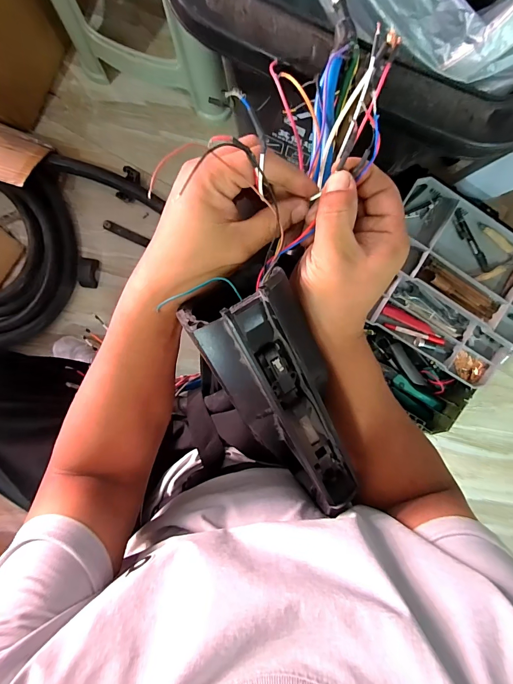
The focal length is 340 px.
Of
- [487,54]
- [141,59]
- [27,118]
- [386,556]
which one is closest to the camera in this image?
[386,556]

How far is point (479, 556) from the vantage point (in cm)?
22.9

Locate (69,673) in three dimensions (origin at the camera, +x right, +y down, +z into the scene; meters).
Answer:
(-0.095, 0.167, 0.171)

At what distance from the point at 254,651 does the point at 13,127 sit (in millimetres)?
995

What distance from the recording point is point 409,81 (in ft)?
0.99

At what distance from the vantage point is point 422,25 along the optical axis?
28.0cm

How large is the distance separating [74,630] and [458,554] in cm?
24.7

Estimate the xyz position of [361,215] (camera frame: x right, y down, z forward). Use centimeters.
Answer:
(7.4, -8.9, 23.7)

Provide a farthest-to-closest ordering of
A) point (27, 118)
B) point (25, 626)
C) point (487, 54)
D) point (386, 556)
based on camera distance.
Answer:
point (27, 118) → point (487, 54) → point (386, 556) → point (25, 626)

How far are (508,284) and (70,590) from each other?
0.83 metres

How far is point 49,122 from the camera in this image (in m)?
0.77

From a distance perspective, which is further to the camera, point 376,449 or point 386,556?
point 376,449

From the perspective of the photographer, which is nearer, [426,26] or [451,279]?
[426,26]

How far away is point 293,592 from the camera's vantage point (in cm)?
19.0

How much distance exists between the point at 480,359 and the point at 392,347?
0.603ft

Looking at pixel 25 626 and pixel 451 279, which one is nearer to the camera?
pixel 25 626

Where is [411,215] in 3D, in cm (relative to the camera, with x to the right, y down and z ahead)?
(30.3, -24.8, 66.1)

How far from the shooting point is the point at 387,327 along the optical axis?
72.7 cm

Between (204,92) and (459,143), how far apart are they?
0.54 m

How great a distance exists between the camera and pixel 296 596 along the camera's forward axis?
18.8 cm

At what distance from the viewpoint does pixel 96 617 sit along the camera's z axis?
0.20m

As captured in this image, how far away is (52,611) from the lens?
20.3 cm

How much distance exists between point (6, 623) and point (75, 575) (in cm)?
3.9
